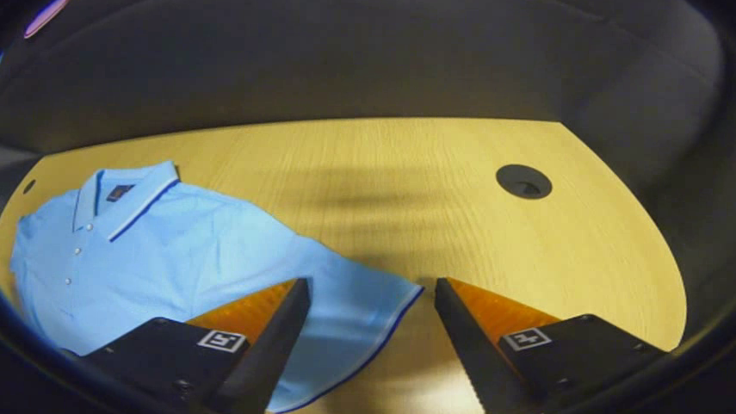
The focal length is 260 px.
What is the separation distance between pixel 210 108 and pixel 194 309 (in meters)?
0.281

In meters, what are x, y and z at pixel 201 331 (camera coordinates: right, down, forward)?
(-0.063, 0.056, 0.070)

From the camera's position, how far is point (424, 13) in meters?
0.169

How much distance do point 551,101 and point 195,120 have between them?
504 millimetres

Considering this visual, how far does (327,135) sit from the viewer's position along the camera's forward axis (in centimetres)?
27.4

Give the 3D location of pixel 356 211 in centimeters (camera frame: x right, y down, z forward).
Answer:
(-0.8, 0.4, 19.7)

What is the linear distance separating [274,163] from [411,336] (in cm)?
21.1

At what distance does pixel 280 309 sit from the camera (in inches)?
4.32

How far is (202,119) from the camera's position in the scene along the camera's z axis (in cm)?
28.9

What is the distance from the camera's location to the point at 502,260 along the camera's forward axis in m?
0.158

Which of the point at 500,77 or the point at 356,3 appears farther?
the point at 500,77

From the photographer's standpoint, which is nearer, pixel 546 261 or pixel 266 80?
pixel 546 261

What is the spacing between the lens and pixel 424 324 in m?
0.135

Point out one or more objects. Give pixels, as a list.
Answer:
- shirt (162, 254)

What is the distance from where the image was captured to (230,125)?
1.013 ft

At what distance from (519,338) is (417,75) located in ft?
0.926

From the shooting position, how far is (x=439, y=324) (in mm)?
134

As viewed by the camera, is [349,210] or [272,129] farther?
[272,129]
